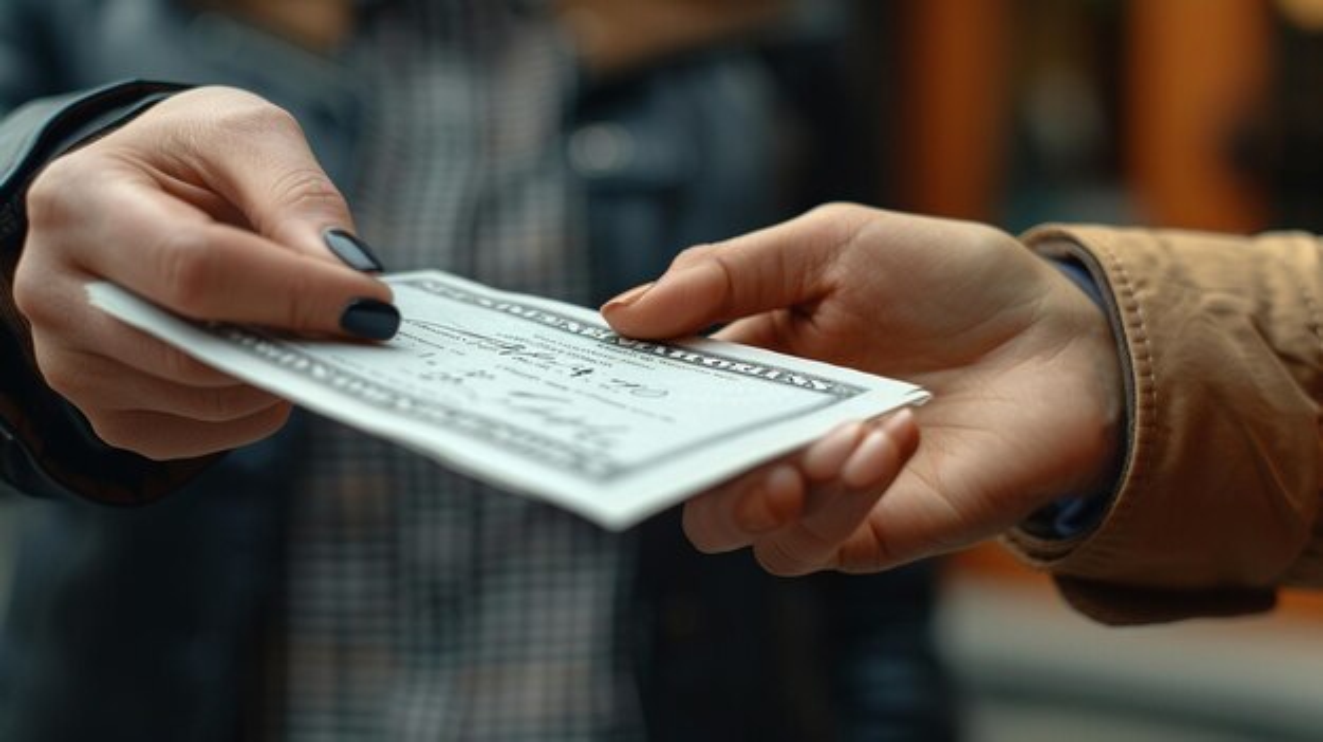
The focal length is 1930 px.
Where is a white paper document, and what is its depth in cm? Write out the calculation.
Location: (546, 392)
Opposite edges: (96, 303), (926, 398)
Size in the image = √((926 - 96)² + (398 - 303)²) = 835 px
Actual size ≈ 17.5 cm
Depth = focal length × actual size / size in the image = 1930 × 17.5 / 835 = 40.4 cm
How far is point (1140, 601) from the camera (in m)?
0.491
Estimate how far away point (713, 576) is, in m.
0.585
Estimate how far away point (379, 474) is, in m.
0.575
